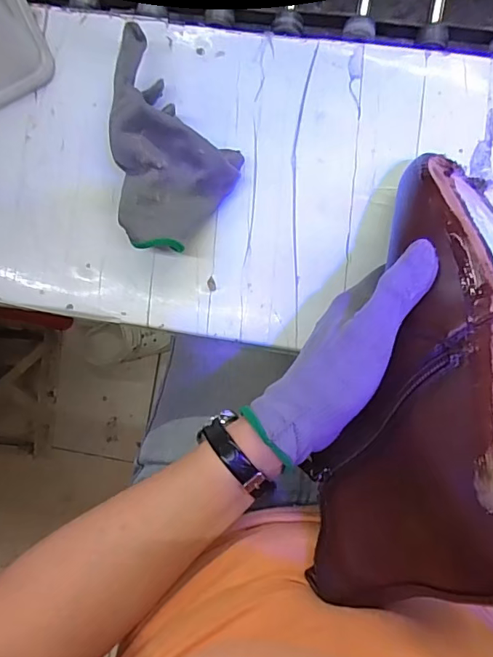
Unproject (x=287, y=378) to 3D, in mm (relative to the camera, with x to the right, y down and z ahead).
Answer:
(24, 29, 278)

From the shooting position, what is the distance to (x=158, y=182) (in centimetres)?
33.5

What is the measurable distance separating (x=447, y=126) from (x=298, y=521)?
0.973ft

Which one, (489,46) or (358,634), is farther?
(489,46)

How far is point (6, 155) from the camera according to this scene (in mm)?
377

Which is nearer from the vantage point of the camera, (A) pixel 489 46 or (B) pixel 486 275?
(B) pixel 486 275

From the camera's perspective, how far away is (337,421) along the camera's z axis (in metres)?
0.263

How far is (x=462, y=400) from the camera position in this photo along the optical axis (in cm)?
21.5

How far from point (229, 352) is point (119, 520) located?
203mm

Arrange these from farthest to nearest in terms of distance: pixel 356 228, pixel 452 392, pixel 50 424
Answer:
1. pixel 50 424
2. pixel 356 228
3. pixel 452 392

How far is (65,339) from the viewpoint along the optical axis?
117.6 centimetres

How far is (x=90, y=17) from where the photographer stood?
377 millimetres

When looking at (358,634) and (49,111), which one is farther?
(49,111)

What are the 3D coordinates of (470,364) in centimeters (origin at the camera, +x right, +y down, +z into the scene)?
(10.4, 1.7, 22.3)

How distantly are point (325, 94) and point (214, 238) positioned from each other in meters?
0.135

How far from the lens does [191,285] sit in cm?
36.0

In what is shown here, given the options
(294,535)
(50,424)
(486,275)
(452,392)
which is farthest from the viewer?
(50,424)

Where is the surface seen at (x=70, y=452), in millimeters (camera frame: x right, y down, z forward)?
(-447, 315, 1221)

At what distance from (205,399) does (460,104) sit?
0.304 metres

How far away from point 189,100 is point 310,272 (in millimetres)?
162

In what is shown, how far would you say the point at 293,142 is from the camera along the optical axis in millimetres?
362

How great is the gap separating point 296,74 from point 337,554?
1.084 ft

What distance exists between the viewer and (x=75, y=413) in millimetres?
1201
